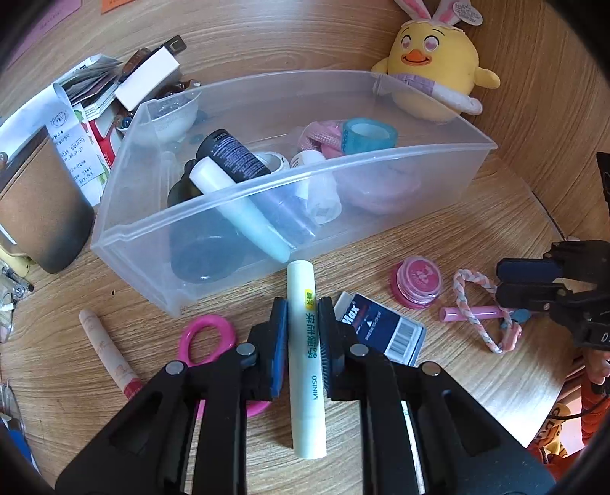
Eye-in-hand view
Q: What is the depth value of pixel (164, 127) (cm)?
A: 16.6cm.
Q: Determine whether pixel (371, 361) is positioned farther from the camera than pixel (128, 136).
A: Nope.
Q: Is it pixel (464, 324) or pixel (198, 228) that's farther from the camera?
A: Pixel (464, 324).
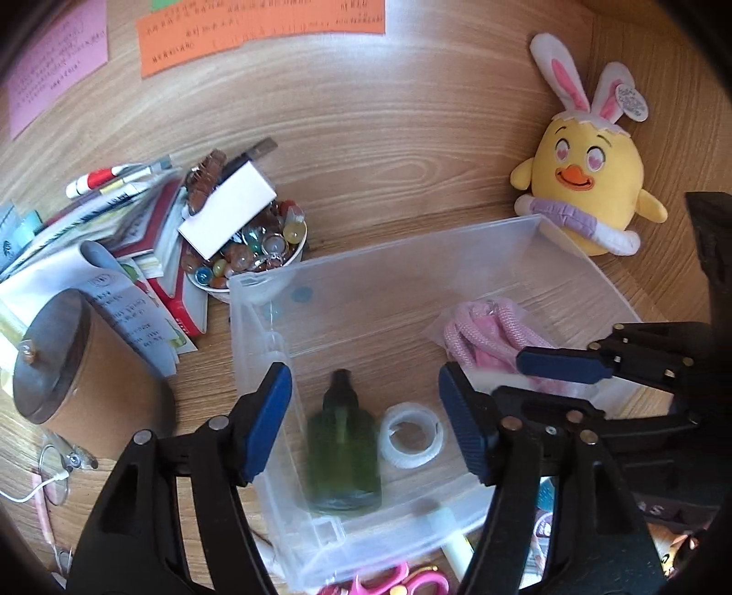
Q: What is the depth value of pixel (550, 273) (cm)?
A: 22.0cm.
Q: Determine whether pixel (504, 164) is positioned farther from the camera than pixel (417, 83).
A: Yep.
Q: Is it pixel (587, 395) or pixel (315, 194) that's farther from the camera?
A: Pixel (315, 194).
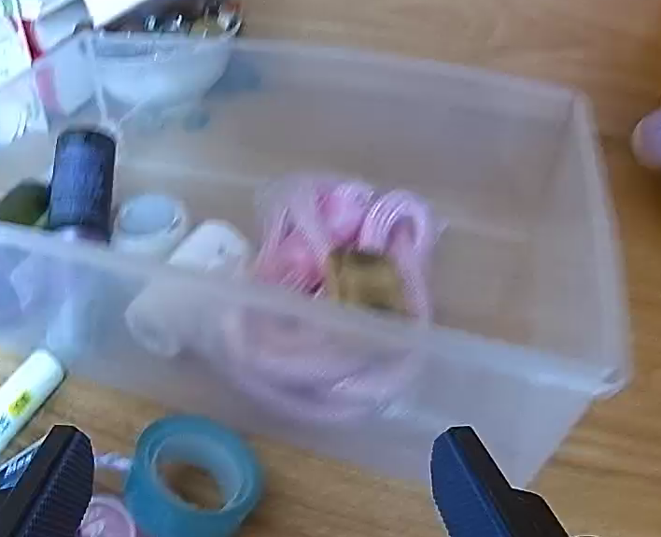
Q: What is the depth value of pixel (220, 207) (cm)?
A: 28.3cm.
Q: Determine whether pixel (548, 27) is positioned farther from the camera than pixel (228, 370).
A: Yep.
Q: Is it pixel (543, 401) or pixel (355, 509) that's farther from the camera?
A: Pixel (355, 509).
